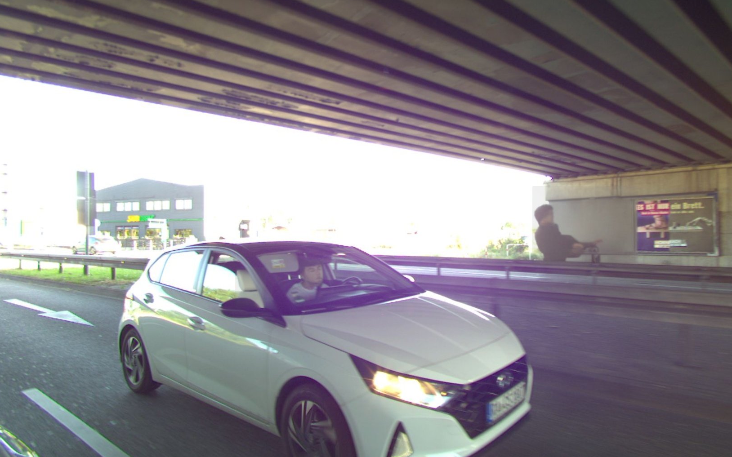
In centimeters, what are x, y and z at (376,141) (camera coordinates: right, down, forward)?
(41, -318, 1685)

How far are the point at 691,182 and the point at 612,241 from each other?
4347 mm

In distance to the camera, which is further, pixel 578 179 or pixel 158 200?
pixel 158 200

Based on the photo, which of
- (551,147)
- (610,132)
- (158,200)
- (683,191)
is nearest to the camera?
(610,132)

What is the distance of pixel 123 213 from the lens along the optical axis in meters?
56.2

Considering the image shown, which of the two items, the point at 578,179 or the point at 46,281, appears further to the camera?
the point at 578,179

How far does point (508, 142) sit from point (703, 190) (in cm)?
1079

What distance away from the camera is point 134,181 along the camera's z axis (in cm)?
5559

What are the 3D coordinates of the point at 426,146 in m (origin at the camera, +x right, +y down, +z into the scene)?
(2.43, -3.15, 17.73)

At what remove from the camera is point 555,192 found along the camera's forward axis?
24.8m

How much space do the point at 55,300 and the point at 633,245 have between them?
23670mm

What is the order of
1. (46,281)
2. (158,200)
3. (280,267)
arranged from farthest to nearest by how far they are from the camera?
(158,200), (46,281), (280,267)

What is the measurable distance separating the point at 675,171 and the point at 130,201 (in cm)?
5575

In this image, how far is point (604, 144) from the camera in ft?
57.8

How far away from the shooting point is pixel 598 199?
23.0 meters

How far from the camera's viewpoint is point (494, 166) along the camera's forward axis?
22.1 meters

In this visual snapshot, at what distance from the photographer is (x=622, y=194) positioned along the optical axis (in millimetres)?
22516

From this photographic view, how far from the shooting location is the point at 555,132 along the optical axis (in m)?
15.5

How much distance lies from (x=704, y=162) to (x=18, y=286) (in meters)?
27.8

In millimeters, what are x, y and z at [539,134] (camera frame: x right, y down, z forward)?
(6685, -3500, 17085)

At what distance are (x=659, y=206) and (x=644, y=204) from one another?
658mm

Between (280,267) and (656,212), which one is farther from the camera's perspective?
(656,212)

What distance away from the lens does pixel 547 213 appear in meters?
25.2
